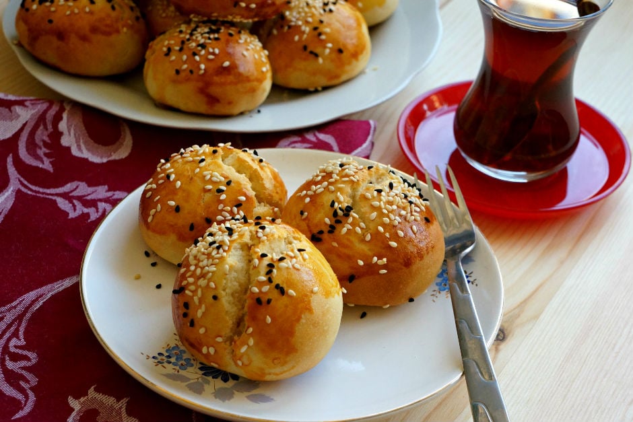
Question: For this image, determine the depth of the fork tine at [446, 198]. [cm]
Answer: 50.4 cm.

Question: How wide is the bread roll at [256, 301], so I know how far to open the claw (cm)?
Answer: 6.7 cm.

Question: Give me the width of the fork tine at [446, 198], please. [cm]
Answer: 0.3 cm.

